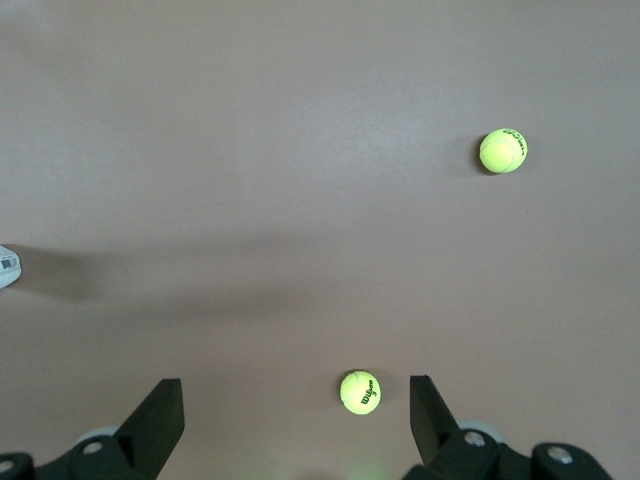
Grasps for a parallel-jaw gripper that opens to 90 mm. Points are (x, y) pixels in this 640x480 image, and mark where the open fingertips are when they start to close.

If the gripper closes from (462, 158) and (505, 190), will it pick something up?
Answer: No

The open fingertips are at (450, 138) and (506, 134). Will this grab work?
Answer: No

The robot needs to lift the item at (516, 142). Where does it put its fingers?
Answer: [[498, 123], [501, 179]]

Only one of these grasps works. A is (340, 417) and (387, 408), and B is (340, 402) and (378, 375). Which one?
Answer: B

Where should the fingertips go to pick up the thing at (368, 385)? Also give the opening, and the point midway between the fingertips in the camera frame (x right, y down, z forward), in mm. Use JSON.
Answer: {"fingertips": [[337, 392], [382, 390]], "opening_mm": 77, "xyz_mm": [64, 255, 658]}

